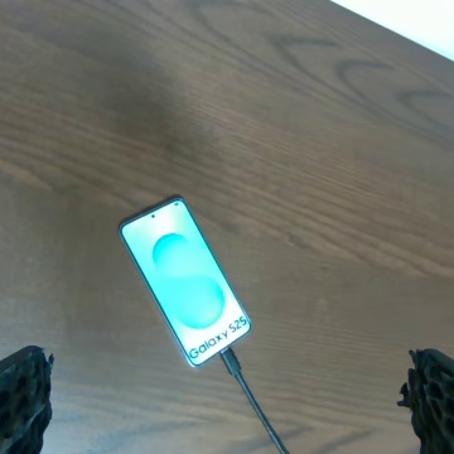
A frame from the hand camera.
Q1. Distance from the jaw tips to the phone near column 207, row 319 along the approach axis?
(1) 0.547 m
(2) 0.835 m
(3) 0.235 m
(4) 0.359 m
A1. 3

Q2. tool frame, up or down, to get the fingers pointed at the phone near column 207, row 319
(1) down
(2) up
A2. 1

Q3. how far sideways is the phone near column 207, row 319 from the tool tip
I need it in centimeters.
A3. 2.0 cm to the left

